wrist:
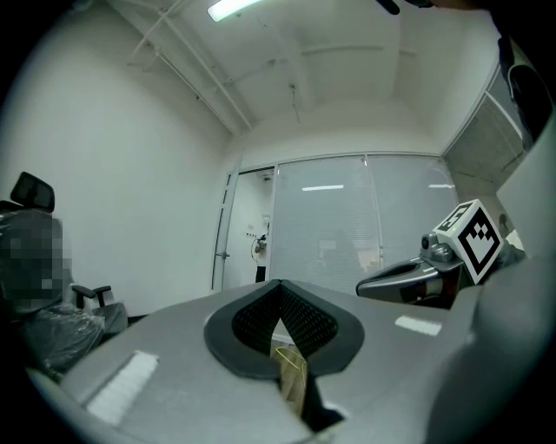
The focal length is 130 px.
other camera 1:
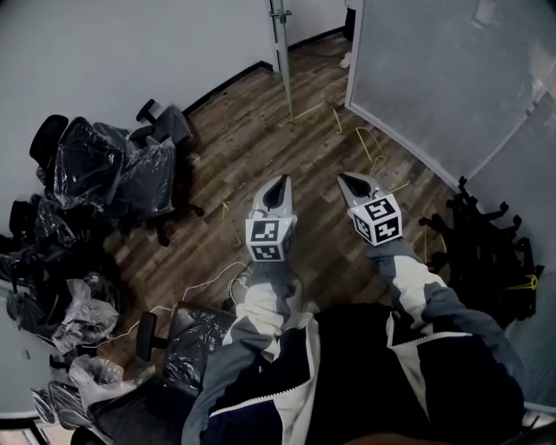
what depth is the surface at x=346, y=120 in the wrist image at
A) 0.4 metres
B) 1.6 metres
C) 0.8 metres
B
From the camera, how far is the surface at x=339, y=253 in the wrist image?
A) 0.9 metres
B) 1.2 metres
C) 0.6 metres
B
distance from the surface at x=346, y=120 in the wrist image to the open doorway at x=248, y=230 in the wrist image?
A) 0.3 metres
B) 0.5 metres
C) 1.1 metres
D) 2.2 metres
D
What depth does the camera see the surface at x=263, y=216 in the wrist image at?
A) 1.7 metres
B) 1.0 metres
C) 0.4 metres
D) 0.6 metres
A
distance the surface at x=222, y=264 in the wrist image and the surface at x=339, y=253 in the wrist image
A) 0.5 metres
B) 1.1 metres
B
